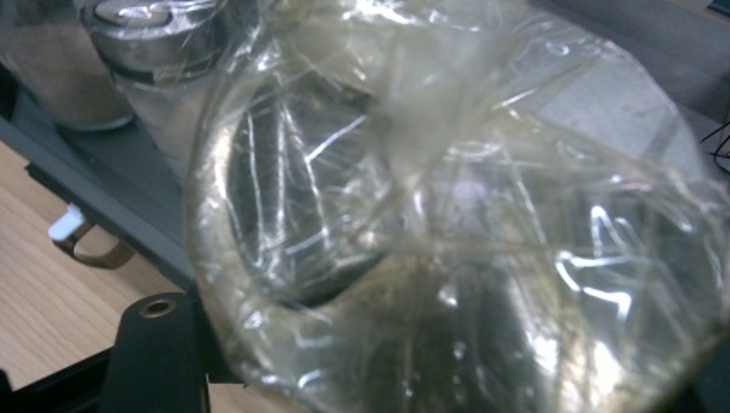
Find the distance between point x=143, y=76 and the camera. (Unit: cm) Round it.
About 15 cm.

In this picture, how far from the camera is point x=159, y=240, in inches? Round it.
It's 7 in away.

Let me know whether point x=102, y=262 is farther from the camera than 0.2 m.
yes

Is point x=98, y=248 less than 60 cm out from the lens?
yes

